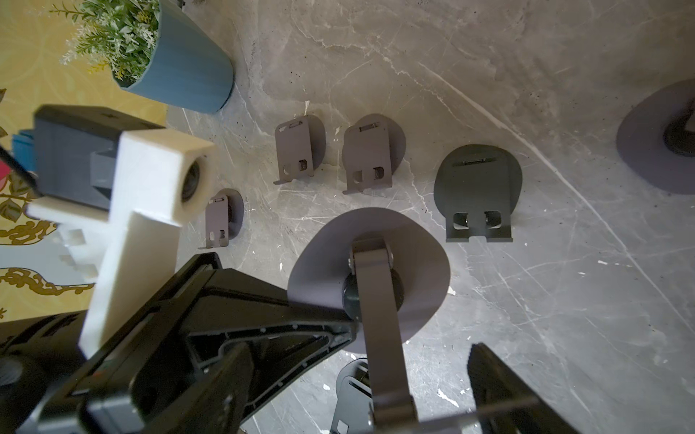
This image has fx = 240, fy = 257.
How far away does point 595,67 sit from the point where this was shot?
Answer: Its depth is about 22.5cm.
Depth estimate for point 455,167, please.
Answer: Point 455,167 sits about 25.5cm away.
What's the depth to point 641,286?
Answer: Estimated at 20.4cm.
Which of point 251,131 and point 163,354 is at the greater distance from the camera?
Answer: The more distant is point 251,131.
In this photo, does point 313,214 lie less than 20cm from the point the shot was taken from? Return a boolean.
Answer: False
